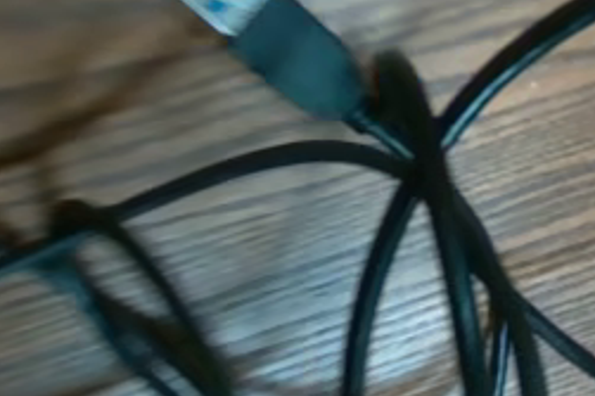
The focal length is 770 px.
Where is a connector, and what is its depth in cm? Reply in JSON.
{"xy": [288, 46], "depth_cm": 16.5}
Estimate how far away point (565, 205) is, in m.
0.20
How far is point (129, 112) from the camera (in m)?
0.17
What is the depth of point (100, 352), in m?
0.19
